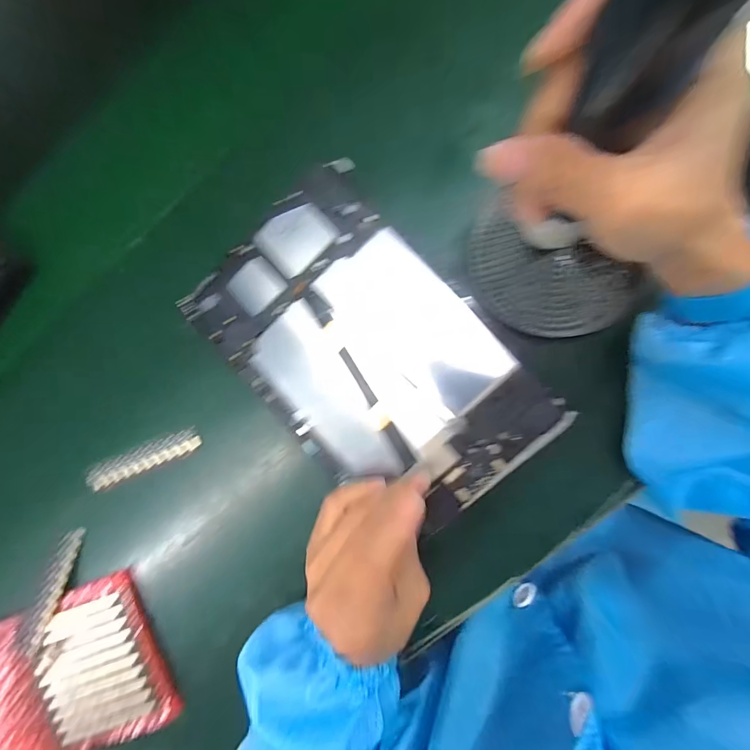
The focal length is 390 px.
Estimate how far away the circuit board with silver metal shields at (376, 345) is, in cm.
27.2
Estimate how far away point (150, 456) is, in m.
0.31
